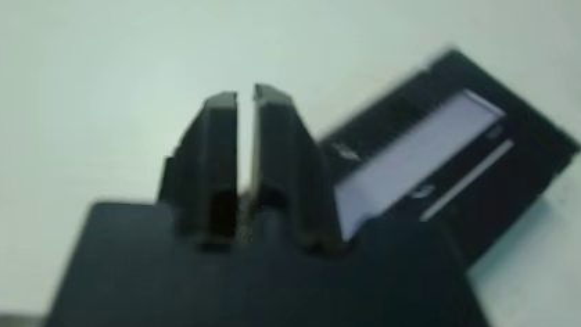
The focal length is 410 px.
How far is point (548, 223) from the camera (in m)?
0.14
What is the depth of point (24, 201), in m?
0.15
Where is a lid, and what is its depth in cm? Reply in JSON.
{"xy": [449, 154], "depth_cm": 13.5}
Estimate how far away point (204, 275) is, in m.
0.05
